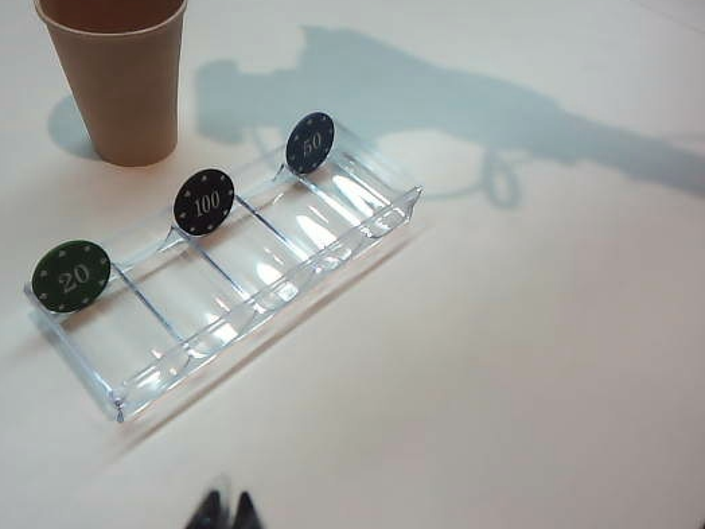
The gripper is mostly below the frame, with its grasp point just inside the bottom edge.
- gripper translation to the tan paper cup near (117,61): 7.8 cm to the left / 2.3 cm up / 25.4 cm forward
